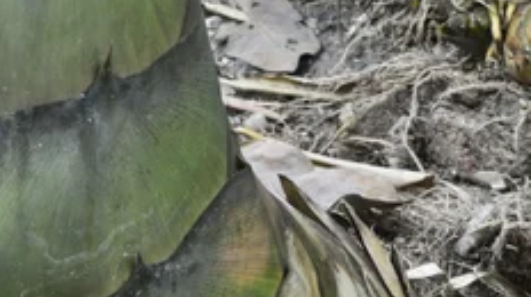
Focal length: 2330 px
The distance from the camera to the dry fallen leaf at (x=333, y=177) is 0.807 meters.
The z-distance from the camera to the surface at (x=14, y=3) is 0.583 meters.
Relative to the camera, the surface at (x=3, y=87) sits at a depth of 0.590 meters.
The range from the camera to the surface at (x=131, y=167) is 0.594 meters.
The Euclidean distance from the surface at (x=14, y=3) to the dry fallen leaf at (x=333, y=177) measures 0.257 meters.
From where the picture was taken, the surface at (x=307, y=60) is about 0.954 meters away.
